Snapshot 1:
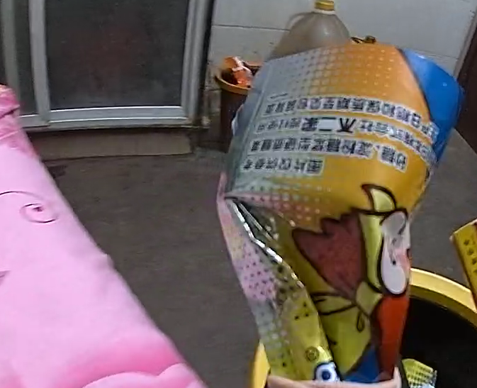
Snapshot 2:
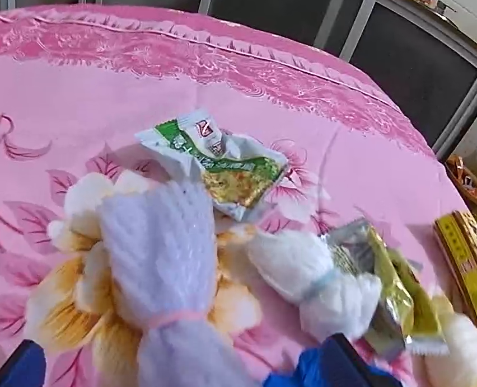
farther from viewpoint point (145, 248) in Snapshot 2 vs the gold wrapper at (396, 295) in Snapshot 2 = the gold wrapper at (396, 295) in Snapshot 2
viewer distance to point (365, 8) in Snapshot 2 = 3 feet
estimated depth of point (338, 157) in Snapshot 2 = 1 foot
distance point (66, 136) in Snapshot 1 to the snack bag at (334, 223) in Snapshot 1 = 5 feet
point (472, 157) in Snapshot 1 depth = 5 feet
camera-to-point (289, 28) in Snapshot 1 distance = 6 feet
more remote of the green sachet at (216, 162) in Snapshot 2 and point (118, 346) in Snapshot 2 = the green sachet at (216, 162) in Snapshot 2
